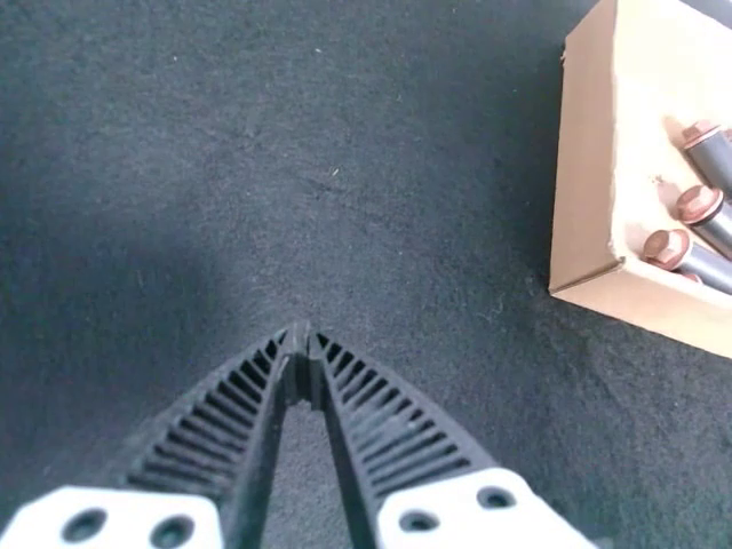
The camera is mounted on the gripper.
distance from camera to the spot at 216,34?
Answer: 22.1 centimeters
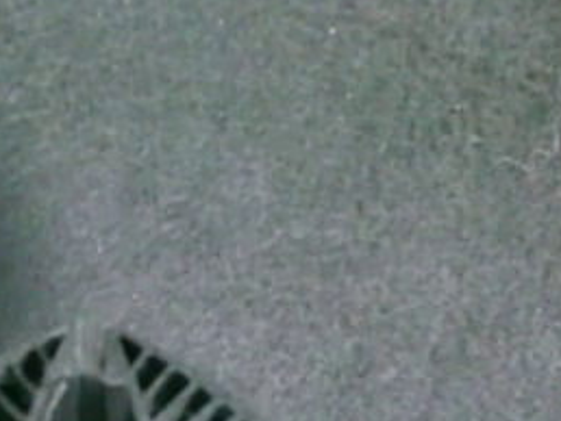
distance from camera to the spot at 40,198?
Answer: 14.5 centimeters
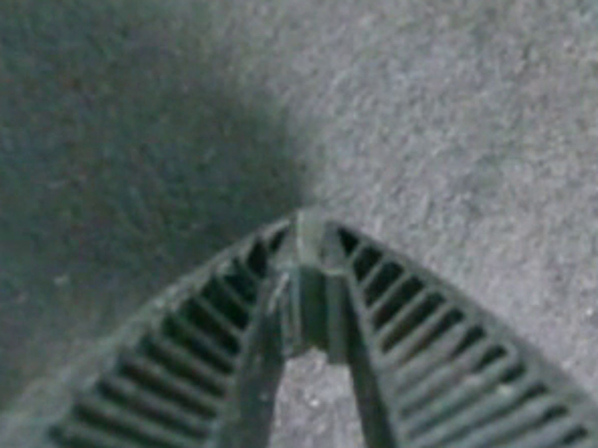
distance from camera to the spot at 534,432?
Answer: 8.9 centimeters
